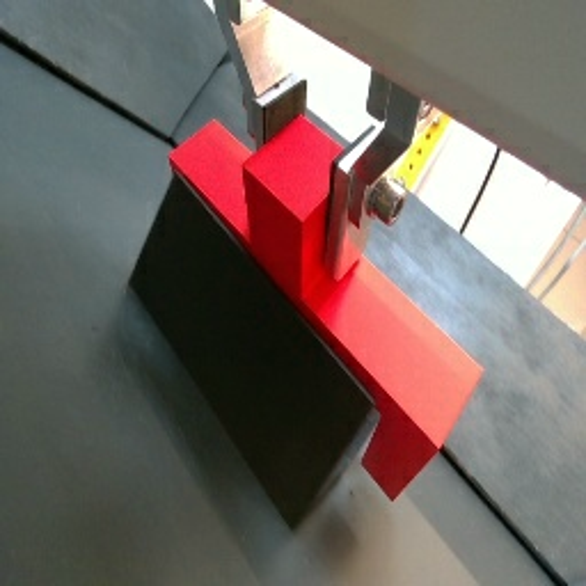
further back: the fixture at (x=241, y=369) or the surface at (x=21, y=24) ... the surface at (x=21, y=24)
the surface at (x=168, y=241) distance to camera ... 16.8 centimeters
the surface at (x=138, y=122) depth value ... 44.5 centimeters
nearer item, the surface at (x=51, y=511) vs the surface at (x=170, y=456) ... the surface at (x=51, y=511)
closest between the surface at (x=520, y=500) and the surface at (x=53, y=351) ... the surface at (x=53, y=351)
